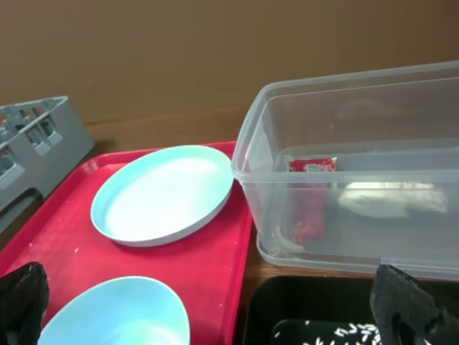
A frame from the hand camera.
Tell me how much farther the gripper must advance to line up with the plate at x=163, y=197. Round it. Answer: Around 30 cm to go.
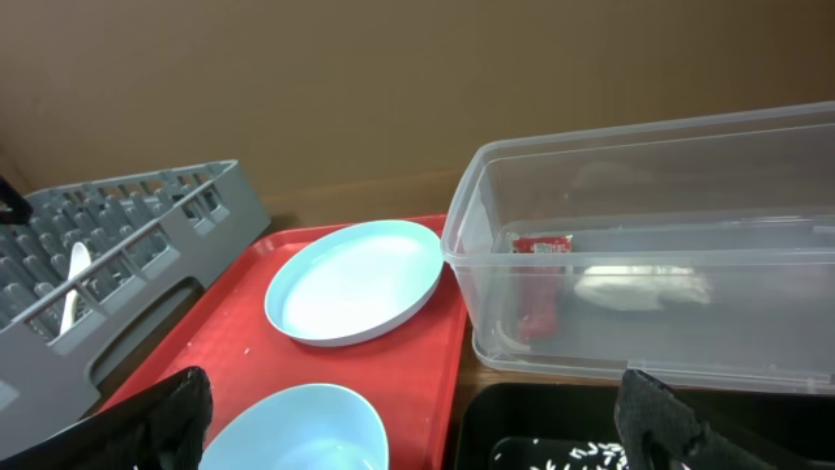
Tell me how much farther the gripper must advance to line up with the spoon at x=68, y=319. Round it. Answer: Around 24 cm to go.
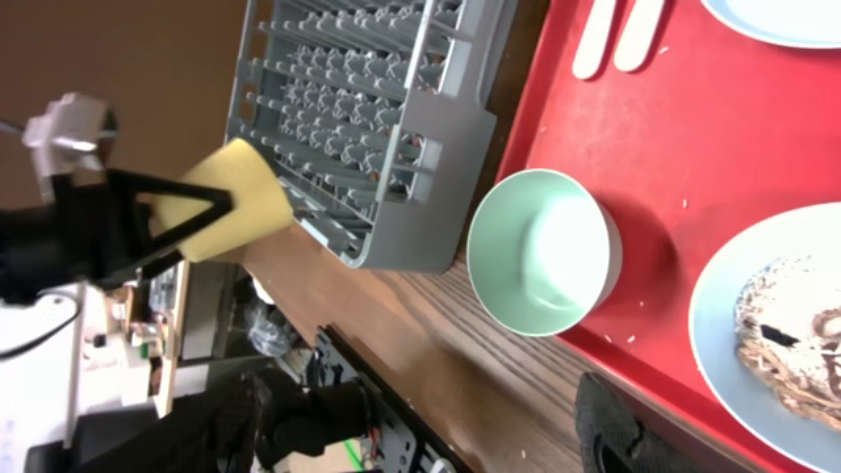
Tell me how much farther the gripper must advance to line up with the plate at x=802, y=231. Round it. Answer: Around 12 cm to go.
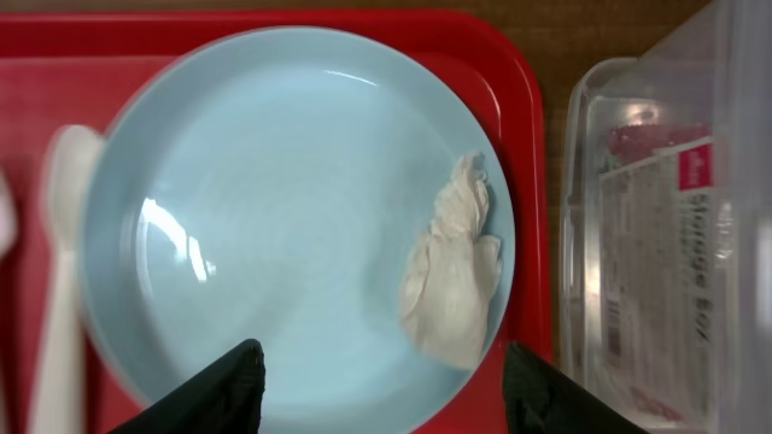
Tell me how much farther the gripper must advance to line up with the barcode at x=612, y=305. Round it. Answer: Around 5 cm to go.
